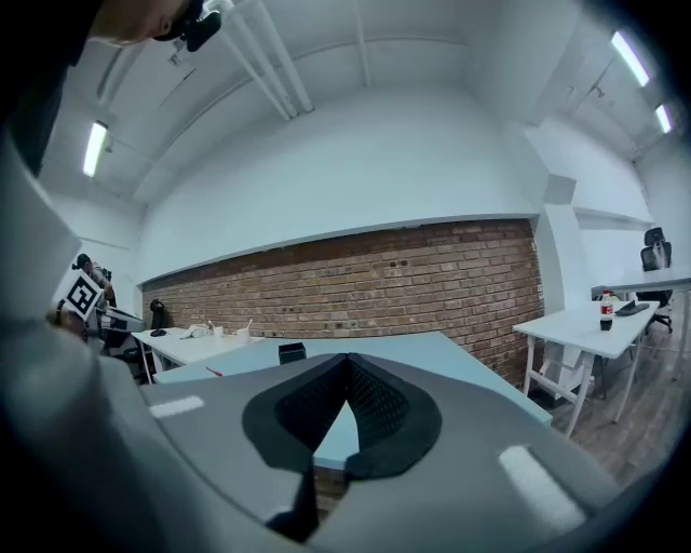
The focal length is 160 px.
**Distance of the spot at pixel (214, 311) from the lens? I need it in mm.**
The depth is 1222 millimetres.

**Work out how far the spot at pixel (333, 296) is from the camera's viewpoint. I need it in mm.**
Maybe 1006 millimetres.

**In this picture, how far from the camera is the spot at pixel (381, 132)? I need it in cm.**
Looks like 92 centimetres.

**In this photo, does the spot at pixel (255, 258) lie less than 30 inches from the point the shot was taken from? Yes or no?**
No

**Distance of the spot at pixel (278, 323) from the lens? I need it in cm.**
Around 107 centimetres.

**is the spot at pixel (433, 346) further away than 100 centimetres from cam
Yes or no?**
No

